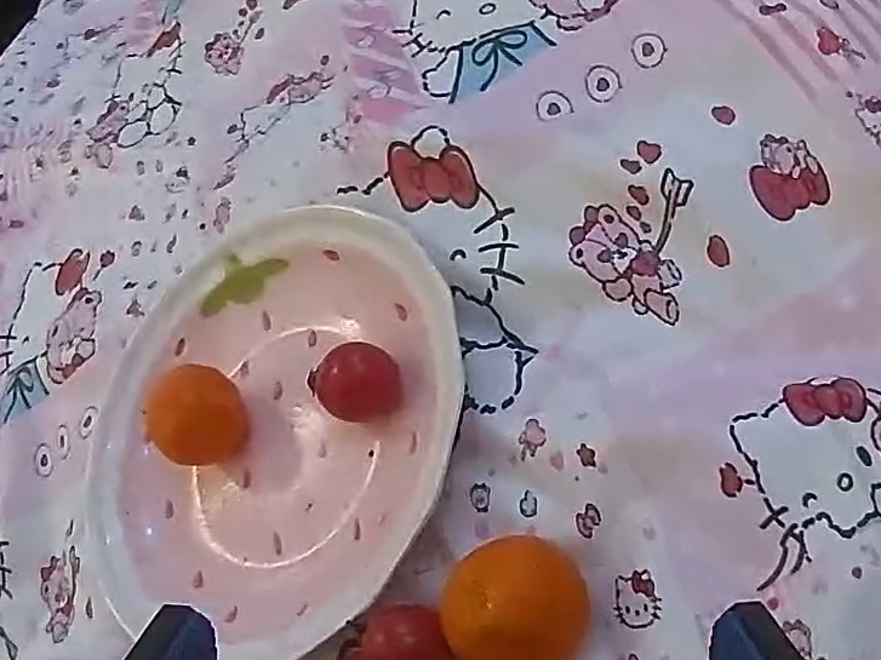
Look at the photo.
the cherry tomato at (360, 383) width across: 3.2 cm.
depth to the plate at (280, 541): 29.3 cm.
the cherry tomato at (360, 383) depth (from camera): 27.2 cm.
